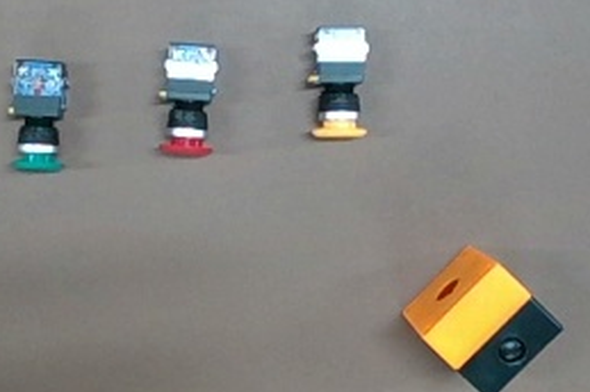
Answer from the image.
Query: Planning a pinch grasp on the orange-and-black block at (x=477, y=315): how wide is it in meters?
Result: 0.088 m
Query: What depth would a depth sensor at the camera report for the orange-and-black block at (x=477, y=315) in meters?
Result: 0.587 m
